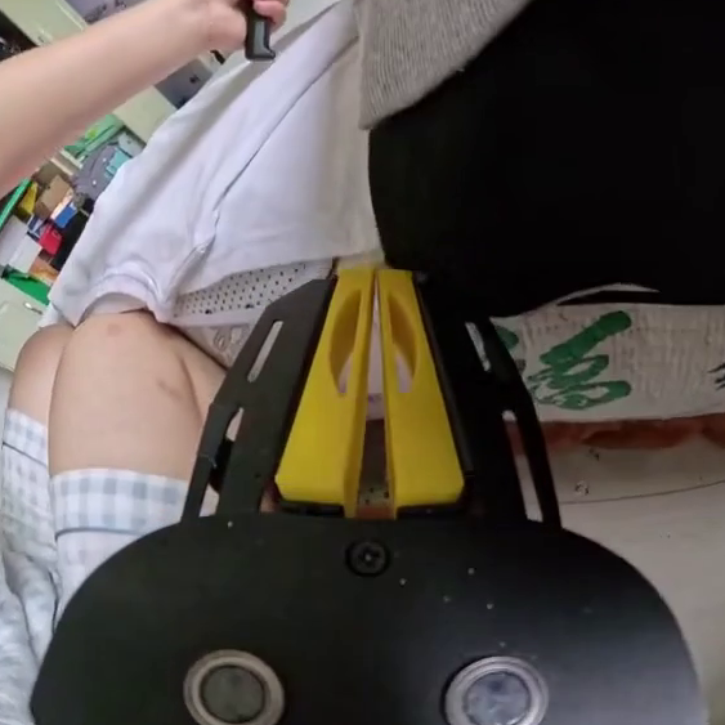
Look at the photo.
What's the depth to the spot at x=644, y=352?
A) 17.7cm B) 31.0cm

A) 17.7cm

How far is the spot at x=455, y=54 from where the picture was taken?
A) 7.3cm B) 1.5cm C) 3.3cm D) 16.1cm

A) 7.3cm

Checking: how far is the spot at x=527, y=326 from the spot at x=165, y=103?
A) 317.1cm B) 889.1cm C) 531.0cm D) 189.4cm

A) 317.1cm

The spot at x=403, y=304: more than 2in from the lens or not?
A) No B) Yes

B) Yes

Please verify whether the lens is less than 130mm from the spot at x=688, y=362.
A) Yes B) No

B) No

